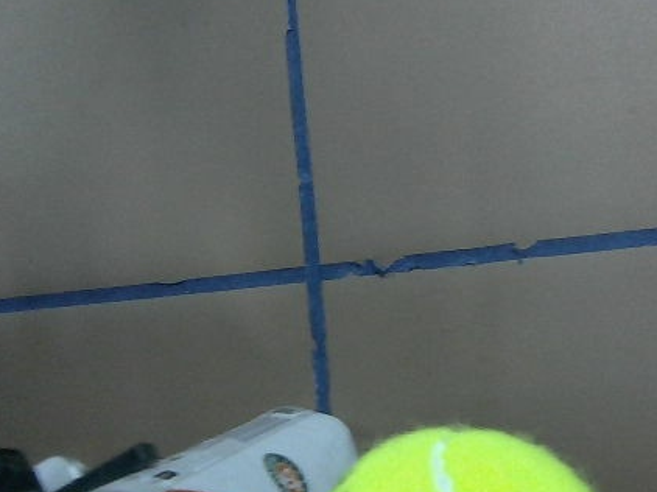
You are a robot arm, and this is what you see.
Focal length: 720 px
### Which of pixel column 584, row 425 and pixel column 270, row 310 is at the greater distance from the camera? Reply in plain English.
Pixel column 270, row 310 is more distant.

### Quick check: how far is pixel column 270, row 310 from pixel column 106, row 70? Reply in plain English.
About 20.7 centimetres, straight-line.

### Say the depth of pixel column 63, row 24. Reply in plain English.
Roughly 52.7 centimetres from the viewpoint.

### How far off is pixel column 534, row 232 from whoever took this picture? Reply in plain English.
Approximately 41.5 centimetres.

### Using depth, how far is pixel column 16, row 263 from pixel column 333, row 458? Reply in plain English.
Approximately 27.8 centimetres.

